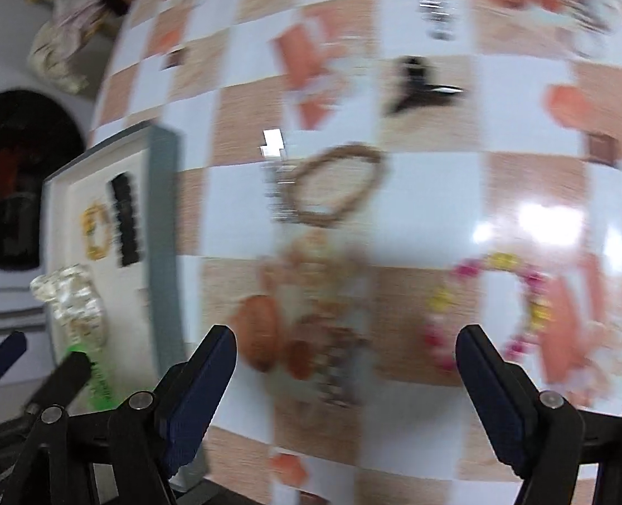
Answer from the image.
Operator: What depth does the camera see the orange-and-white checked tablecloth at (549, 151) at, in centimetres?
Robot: 15.1
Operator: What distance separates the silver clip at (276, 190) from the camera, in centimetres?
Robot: 22.1
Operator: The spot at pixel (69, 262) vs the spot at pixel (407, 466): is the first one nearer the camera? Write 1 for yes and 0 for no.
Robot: 0
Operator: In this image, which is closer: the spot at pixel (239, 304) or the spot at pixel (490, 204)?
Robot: spot at pixel (490, 204)
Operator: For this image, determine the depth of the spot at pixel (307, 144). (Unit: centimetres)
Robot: 21.3
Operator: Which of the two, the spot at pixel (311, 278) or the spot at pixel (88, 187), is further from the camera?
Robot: spot at pixel (88, 187)
